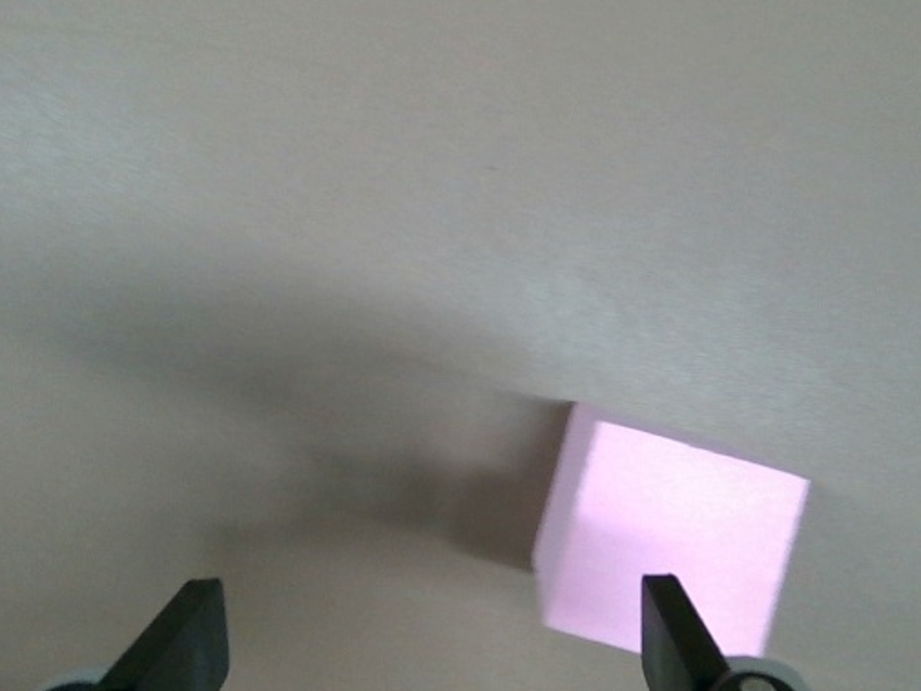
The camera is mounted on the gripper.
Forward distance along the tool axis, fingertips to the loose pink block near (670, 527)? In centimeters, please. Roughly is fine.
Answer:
Around 3 cm to go.
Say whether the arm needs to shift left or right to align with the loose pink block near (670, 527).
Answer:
Right for the loose pink block near (670, 527).
